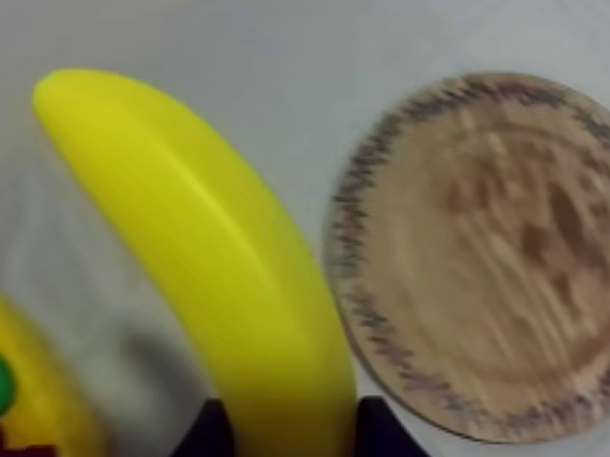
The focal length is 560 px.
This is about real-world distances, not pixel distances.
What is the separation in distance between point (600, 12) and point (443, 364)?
1.288 ft

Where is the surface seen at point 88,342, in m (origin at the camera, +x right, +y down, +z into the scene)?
(-0.205, 0.108, 0.494)

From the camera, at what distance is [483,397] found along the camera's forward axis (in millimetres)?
429

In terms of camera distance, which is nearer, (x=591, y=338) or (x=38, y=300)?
(x=591, y=338)

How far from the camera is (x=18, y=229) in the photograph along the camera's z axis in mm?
537

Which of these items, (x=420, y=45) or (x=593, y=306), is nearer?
(x=593, y=306)

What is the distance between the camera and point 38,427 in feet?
1.438

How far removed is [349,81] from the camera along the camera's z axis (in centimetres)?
51.5

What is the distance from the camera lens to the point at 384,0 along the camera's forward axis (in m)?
0.529

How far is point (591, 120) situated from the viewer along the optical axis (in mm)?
466

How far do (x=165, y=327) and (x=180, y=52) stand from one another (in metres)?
0.280

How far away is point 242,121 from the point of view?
522 mm

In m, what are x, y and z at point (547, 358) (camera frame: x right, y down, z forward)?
(0.205, 0.108, 0.429)

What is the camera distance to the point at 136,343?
494 mm

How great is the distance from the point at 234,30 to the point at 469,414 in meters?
0.428

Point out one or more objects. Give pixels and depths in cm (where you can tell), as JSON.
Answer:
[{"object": "wooden board", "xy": [504, 253], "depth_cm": 45.6}, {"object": "banana", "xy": [214, 268]}]

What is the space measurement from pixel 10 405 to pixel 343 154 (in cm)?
38.3
